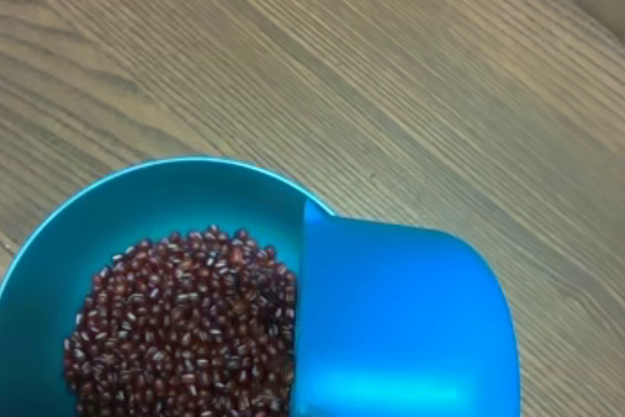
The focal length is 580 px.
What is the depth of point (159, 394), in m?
0.277
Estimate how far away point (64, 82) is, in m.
0.354
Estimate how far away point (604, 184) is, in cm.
38.3
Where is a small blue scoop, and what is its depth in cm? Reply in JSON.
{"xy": [406, 384], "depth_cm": 9.9}
